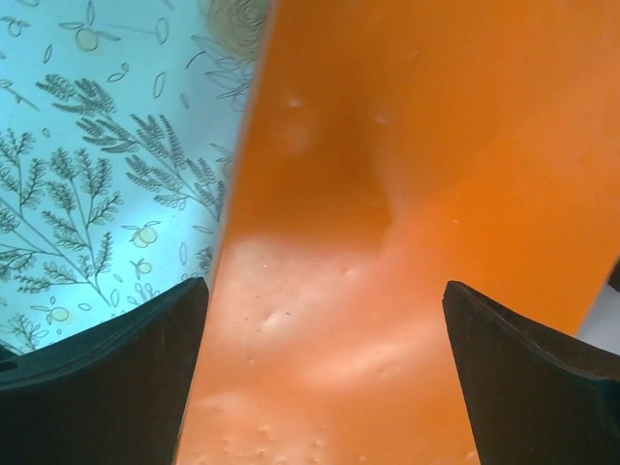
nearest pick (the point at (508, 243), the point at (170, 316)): The point at (170, 316)
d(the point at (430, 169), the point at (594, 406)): 5.0 inches
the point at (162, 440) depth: 4.3 inches
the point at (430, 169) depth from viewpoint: 7.0 inches
